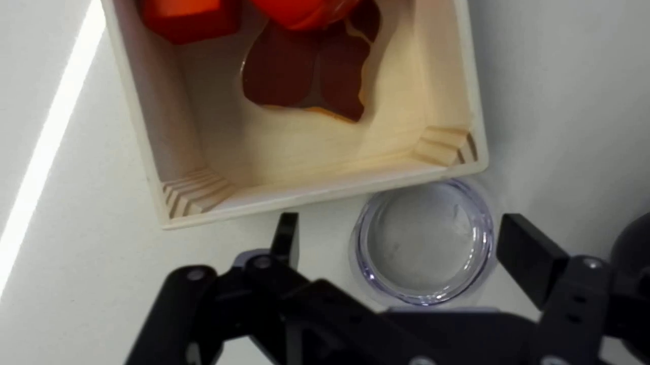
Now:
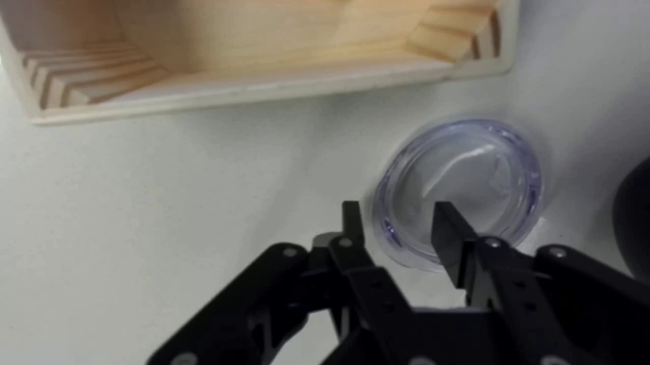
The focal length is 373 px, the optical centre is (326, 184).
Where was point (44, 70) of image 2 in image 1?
[176, 192]
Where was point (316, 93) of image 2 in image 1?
[355, 193]
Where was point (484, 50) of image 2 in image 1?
[467, 157]
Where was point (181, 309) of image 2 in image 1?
out of view
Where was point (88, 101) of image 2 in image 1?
[201, 211]
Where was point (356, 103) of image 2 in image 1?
[379, 199]
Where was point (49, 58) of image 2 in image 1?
[176, 184]
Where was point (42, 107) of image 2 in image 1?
[171, 217]
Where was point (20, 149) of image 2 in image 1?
[118, 254]
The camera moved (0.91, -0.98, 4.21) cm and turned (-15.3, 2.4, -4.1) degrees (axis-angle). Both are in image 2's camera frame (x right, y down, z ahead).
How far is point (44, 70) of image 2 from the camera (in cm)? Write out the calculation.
Same point in image 1: (176, 192)
Lens distortion: small
With the camera's turn undone = (176, 192) rotated by (15.3, -2.4, 4.1) degrees = (155, 78)
Parallax in x = 155 − 44 = 111 px
Pixels from centre = 155 − 326 = -171 px
Depth = (focal length × move right − pixels from centre × move ahead) / parallax = (373 × 0.91 − (-171) × 4.21) / 111 = (339.43 − (-719.91)) / 111 = 1059.34 / 111 = 9.5 cm
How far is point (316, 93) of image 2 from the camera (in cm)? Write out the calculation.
Same point in image 1: (355, 193)
Lens distortion: small
With the camera's turn undone = (355, 193) rotated by (15.3, -2.4, 4.1) degrees = (343, 93)
Parallax in x = 343 − 316 = 27 px
Pixels from centre = 343 − 326 = 17 px
Depth = (focal length × move right − pixels from centre × move ahead) / parallax = (373 × 0.91 − 17 × 4.21) / 27 = (339.43 − 71.57) / 27 = 267.86 / 27 = 9.9 cm
